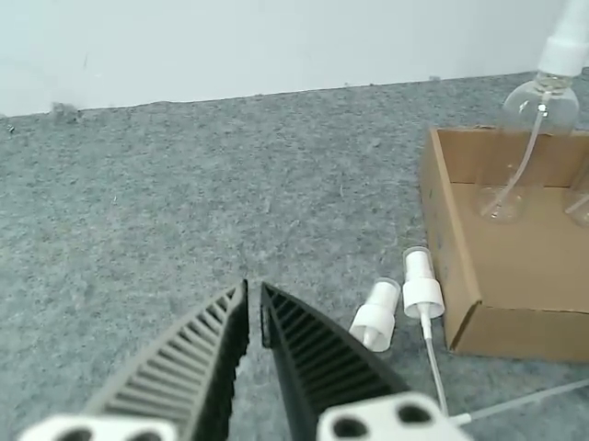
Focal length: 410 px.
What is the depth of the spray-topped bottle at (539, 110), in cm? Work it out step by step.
True span ~ 4.5 cm
Edges: (509, 95), (573, 127)
Span in the image = sqrt((573 - 509)**2 + (127 - 95)**2) = 72 px
Distance from the camera = focal length * true span / span in the image = 410 * 4.5 / 72 = 25.6 cm
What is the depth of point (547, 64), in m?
0.238
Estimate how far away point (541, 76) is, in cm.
24.5
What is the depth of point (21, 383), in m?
0.239
